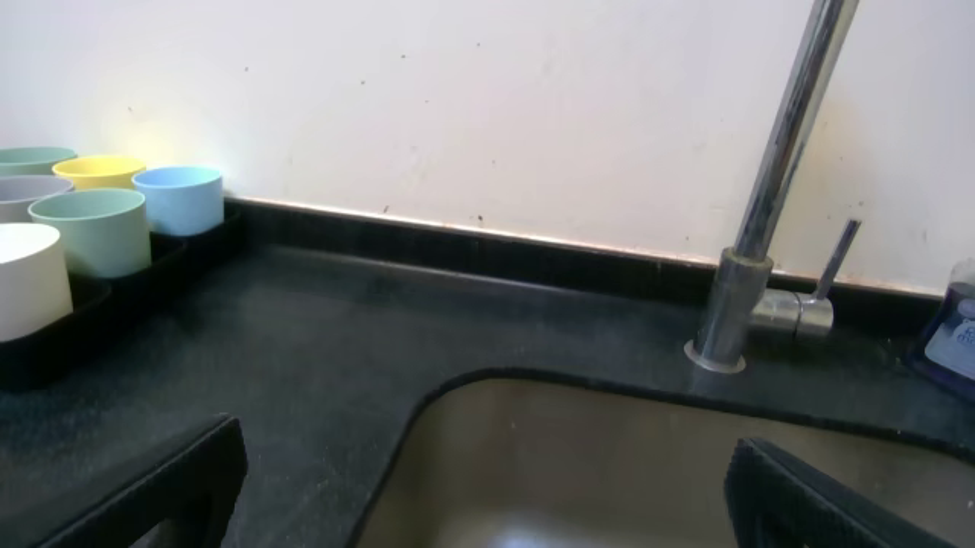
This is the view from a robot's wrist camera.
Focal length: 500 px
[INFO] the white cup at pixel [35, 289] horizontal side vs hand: left
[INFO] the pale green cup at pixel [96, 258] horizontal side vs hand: left
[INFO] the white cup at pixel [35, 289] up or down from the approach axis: down
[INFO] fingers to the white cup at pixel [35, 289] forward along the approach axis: 21 cm
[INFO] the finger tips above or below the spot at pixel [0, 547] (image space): above
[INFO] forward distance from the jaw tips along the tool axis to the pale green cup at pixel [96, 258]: 28 cm
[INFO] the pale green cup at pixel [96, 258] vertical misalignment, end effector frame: down 9 cm
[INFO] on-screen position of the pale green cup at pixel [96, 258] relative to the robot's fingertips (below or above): above
